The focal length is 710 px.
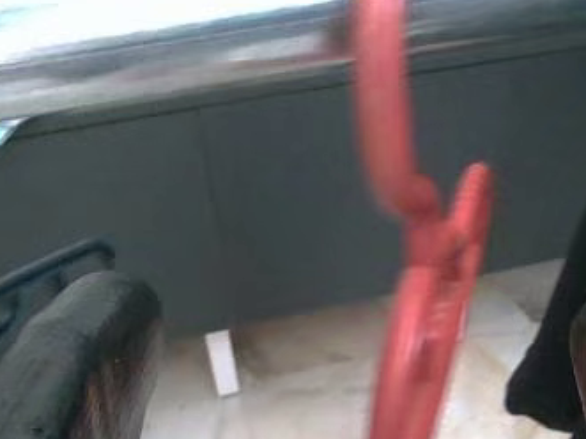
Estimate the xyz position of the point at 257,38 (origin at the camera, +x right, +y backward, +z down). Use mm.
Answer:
(-6, -123, -30)

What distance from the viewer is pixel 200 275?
0.880 meters

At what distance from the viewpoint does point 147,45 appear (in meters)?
0.121

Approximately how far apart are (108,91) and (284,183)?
0.720m

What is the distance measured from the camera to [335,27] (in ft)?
0.406

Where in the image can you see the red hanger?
[406, 307]

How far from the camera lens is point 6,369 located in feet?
0.263

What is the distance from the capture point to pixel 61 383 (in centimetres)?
7.6

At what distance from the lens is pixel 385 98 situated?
0.107 metres

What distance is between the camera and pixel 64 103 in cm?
12.4

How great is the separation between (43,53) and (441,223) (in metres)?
0.071

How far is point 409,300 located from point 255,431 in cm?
96.3

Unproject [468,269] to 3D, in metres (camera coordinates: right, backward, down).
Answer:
(0.036, -0.143, 0.010)

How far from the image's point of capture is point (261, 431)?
1026mm

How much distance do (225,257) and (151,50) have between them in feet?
2.491
